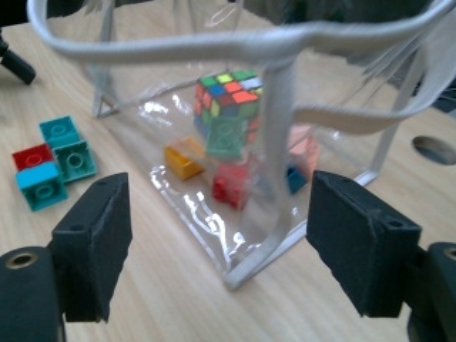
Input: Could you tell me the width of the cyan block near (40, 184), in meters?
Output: approx. 0.03m
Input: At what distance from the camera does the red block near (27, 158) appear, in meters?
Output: approx. 0.28m
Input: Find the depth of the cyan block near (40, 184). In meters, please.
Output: approx. 0.26m
